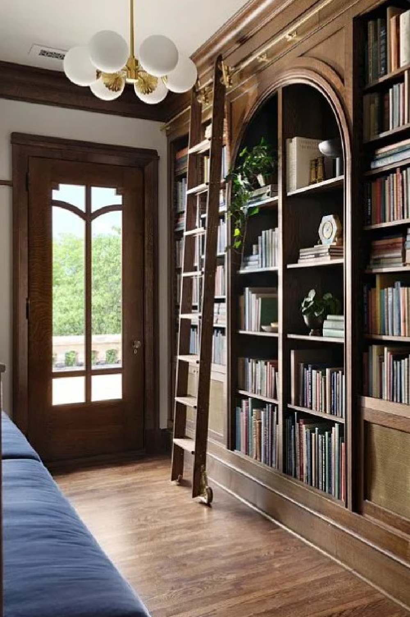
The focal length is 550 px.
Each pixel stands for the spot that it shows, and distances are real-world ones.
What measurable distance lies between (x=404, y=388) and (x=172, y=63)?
173cm

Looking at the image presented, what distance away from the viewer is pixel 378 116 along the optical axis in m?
2.58

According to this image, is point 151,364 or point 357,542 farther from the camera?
point 151,364

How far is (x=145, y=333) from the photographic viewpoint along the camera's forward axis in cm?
457

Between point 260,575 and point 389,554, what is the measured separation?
1.92ft

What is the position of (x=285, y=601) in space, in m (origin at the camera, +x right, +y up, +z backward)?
(0.34, -1.22, -2.31)

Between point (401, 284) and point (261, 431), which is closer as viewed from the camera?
point (401, 284)

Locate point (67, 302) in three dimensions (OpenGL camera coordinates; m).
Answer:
(-1.07, 0.04, -4.27)

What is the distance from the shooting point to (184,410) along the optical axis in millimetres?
3795

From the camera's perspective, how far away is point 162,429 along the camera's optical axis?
465 cm

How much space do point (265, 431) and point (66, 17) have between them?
278 centimetres

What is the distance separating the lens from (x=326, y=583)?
2.46m

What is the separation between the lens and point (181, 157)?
4.45 meters

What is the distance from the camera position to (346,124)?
2.65 m

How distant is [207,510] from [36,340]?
183cm

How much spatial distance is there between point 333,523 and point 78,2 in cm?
315

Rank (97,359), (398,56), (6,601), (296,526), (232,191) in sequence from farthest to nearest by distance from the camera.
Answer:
(97,359) > (232,191) > (296,526) > (398,56) > (6,601)

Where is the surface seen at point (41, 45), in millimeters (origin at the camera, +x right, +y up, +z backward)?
(-1089, 1748, -3680)

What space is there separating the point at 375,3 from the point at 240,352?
2.12 meters

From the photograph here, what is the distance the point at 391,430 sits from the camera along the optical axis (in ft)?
7.97

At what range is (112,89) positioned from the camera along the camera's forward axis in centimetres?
271

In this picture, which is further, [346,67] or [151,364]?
[151,364]

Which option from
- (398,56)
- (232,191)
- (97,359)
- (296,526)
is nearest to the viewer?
(398,56)
